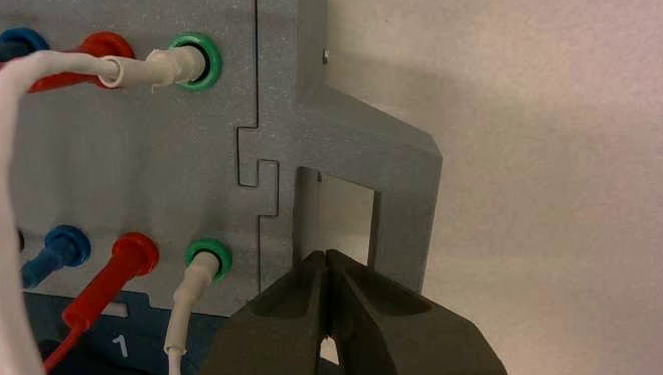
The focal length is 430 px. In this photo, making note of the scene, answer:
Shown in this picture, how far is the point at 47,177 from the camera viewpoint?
0.116 meters

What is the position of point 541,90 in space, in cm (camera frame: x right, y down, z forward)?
(6.9, -3.2, 14.7)

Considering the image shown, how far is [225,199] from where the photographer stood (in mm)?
114

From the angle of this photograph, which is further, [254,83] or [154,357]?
[154,357]

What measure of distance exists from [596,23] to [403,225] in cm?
9.1

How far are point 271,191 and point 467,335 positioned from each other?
0.058 metres

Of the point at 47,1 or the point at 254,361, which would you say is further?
the point at 47,1

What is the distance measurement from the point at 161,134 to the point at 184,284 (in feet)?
0.131

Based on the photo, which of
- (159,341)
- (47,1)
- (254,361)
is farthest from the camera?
(159,341)

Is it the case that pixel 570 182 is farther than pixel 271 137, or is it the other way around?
pixel 570 182

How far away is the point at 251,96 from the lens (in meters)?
0.103

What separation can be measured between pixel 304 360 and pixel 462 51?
114mm

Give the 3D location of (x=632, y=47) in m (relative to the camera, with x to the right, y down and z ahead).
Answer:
(0.093, -0.044, 0.140)

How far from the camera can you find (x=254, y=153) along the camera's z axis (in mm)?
108

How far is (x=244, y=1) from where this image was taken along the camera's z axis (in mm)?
94

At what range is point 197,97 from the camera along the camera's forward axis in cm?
10.4

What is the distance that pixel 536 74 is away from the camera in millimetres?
145

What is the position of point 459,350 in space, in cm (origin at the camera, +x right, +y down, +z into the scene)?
(2.2, 2.9, 7.6)

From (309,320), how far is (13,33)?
0.320 ft

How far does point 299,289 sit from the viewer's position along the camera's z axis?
0.103 m

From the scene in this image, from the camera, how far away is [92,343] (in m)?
0.141

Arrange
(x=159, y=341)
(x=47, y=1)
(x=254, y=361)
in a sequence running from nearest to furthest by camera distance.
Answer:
1. (x=254, y=361)
2. (x=47, y=1)
3. (x=159, y=341)

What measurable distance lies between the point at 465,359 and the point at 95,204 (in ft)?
0.341
